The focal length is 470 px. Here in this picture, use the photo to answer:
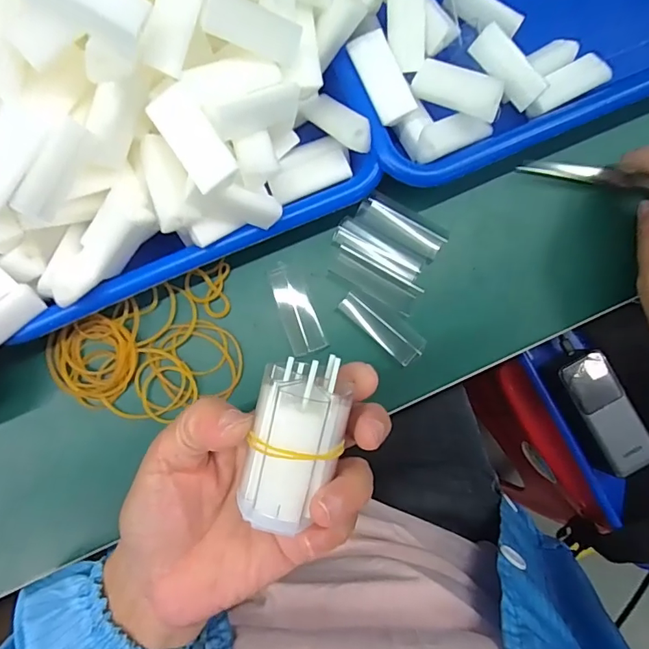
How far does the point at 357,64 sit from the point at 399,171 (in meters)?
0.059

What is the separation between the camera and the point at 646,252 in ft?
0.848

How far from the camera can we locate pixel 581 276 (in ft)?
0.945

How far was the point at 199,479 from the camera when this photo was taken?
0.688 feet

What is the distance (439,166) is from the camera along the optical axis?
255 mm

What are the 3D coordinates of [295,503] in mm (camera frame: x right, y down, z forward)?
(-11, 71, 188)

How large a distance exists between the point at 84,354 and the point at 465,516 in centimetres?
32.9

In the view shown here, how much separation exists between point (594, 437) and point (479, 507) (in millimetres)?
170

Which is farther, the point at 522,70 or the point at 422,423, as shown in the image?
the point at 422,423

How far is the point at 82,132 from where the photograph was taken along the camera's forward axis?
0.205 metres

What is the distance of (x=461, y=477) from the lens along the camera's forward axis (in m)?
0.431

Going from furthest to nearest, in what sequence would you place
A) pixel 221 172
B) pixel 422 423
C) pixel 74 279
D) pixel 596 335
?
pixel 596 335 > pixel 422 423 > pixel 74 279 > pixel 221 172

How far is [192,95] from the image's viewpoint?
207 mm

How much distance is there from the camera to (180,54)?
7.94 inches

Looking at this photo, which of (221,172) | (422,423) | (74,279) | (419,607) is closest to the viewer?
(221,172)

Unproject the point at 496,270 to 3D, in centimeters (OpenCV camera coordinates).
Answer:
(10.4, -3.2, 28.5)

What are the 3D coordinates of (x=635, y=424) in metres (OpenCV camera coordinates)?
(0.323, 0.104, 0.491)

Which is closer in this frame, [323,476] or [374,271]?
[323,476]

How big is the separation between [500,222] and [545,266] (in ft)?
0.127

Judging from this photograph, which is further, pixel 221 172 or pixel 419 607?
pixel 419 607

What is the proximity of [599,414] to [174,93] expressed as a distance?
0.495 meters

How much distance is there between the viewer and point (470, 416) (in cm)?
48.4

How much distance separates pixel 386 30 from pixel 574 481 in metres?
0.497
